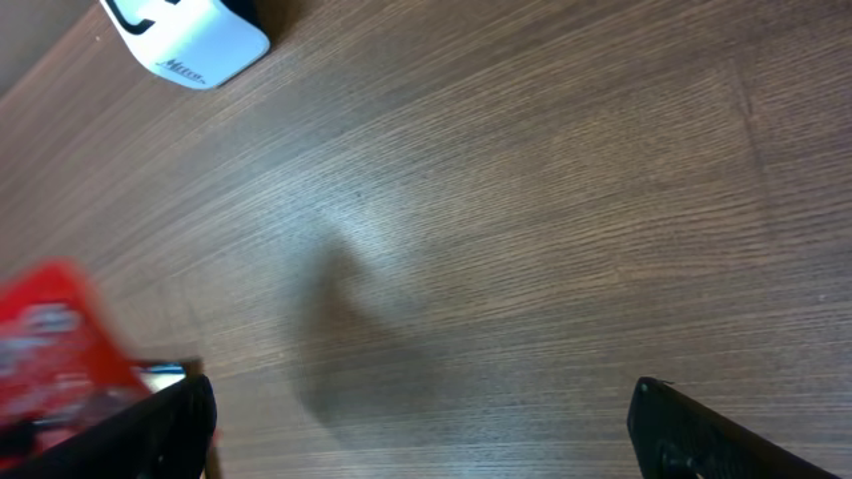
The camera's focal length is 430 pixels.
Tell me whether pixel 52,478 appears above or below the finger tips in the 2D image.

below

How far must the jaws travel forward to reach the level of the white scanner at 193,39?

0.253 m

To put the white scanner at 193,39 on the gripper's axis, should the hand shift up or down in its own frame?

up

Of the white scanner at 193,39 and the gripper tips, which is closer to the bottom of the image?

the gripper tips

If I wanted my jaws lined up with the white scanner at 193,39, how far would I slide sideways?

0.159 m to the left

